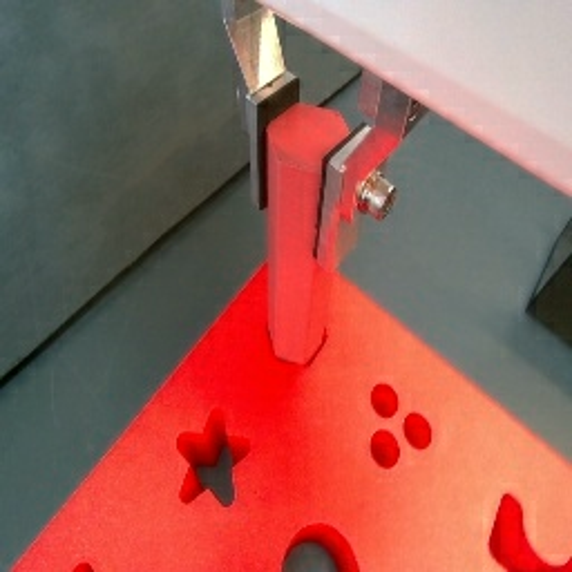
distance from camera to the surface at (280, 497) = 16.0 cm
distance from camera to the surface at (461, 300) = 28.2 cm
distance from camera to the surface at (260, 177) = 13.3 cm
distance from camera to the surface at (555, 311) = 25.9 cm
distance from camera to the surface at (539, 336) = 26.8 cm
distance from camera to the surface at (199, 316) = 27.0 cm
dist the surface at (539, 336) to the surface at (280, 497) = 23.2 cm
